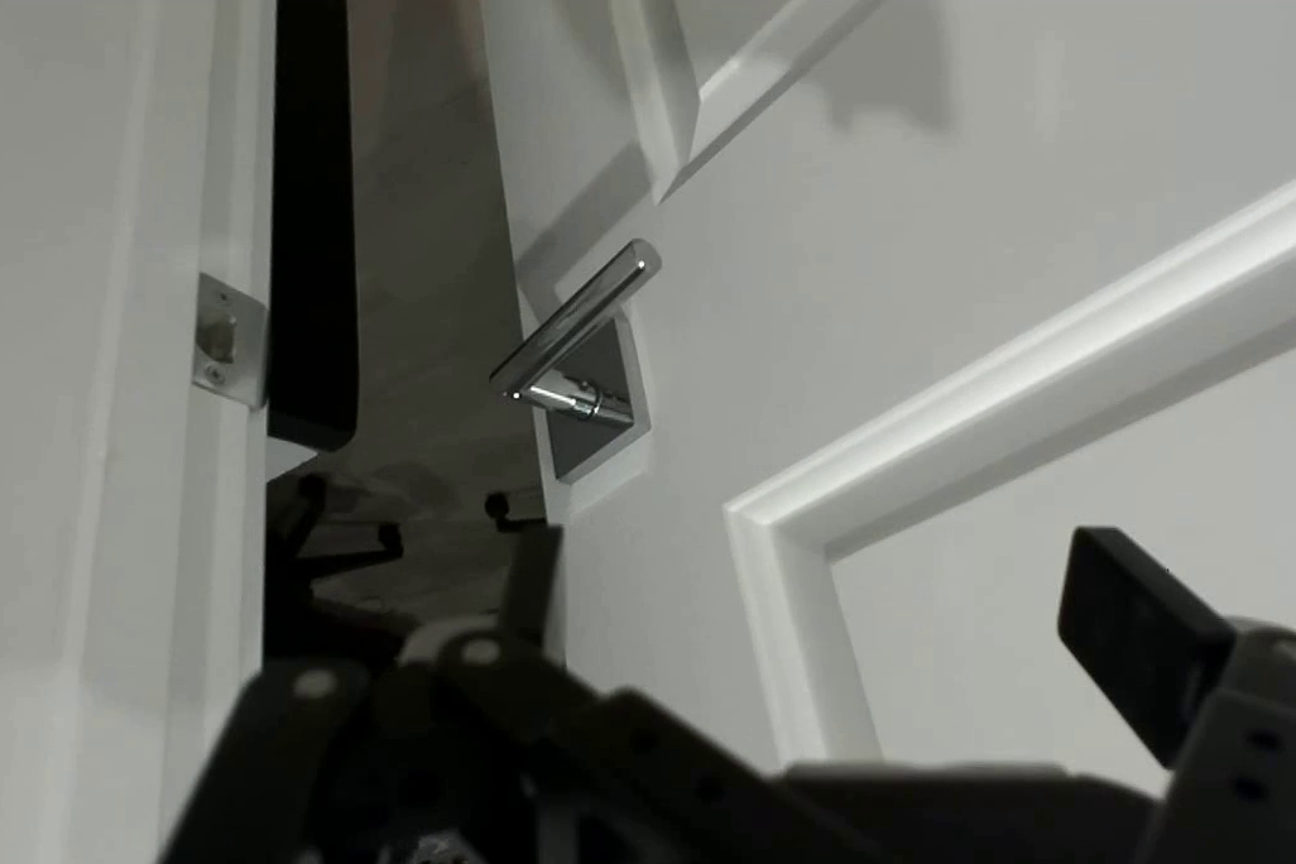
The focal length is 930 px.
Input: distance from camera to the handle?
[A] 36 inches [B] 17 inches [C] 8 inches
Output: B
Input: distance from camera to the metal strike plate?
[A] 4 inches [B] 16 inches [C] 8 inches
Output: B
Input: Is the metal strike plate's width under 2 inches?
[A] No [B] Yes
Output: B
